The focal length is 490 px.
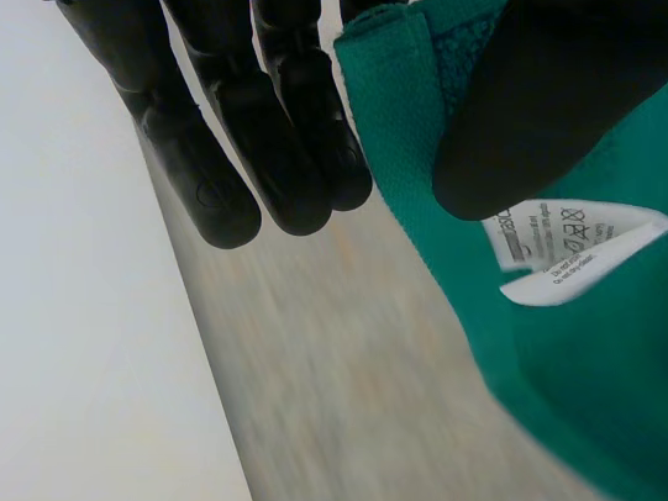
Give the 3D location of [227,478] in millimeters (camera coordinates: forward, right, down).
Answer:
(585, -126, 270)

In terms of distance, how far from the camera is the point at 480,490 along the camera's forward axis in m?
0.521

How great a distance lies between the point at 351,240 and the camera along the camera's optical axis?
62.8 cm

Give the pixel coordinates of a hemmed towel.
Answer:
(601, 384)

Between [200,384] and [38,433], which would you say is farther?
[200,384]

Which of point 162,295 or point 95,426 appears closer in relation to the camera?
point 95,426

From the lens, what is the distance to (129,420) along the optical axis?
53.0 cm

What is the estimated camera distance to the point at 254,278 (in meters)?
0.653

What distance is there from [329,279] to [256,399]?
0.175 metres

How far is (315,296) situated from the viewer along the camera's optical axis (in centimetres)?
62.4

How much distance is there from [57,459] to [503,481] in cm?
44.6

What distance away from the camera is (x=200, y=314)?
66.5 cm

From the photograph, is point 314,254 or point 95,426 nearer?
point 95,426

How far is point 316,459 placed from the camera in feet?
1.891

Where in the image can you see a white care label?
[578, 242]

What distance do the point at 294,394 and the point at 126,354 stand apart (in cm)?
20.0

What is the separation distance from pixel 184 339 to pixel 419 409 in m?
0.307

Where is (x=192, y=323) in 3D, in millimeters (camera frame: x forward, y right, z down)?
(655, -188, 97)

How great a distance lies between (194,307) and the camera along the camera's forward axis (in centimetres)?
67.0
